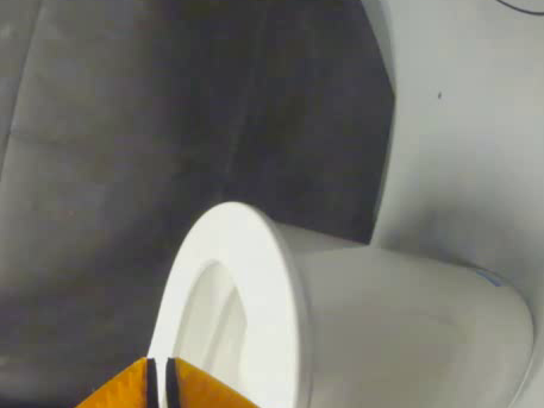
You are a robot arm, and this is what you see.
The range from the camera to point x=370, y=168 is 67.1 cm.
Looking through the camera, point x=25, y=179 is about 48.1 cm away.
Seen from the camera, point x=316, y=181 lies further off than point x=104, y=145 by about 12.9 cm.
